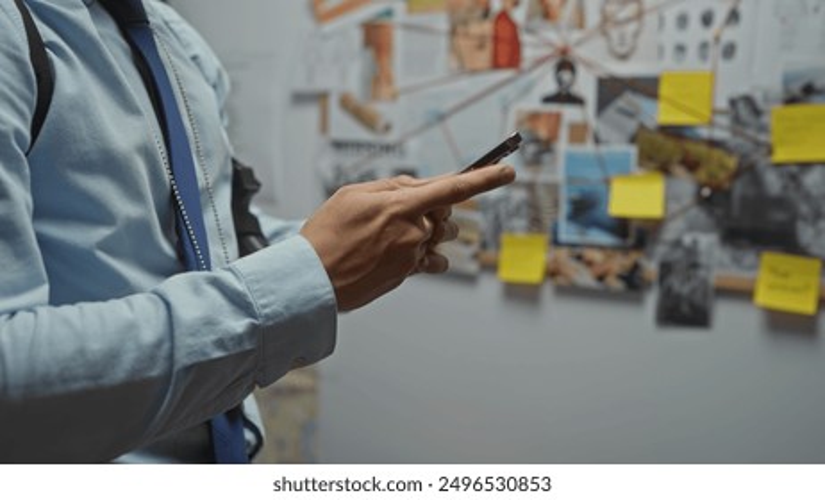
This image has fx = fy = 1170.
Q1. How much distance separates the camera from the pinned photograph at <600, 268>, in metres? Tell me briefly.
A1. I'd say 1.5 m.

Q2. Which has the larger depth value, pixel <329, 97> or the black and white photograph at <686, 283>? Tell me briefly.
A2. Pixel <329, 97> is the more distant one.

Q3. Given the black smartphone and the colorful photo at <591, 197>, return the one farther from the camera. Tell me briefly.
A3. I'd go with the colorful photo.

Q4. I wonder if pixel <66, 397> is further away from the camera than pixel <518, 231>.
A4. No.

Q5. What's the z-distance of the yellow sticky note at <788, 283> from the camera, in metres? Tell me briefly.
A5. Estimated at 1.4 m.

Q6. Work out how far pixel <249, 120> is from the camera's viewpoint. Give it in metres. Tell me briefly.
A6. Estimated at 1.8 m.

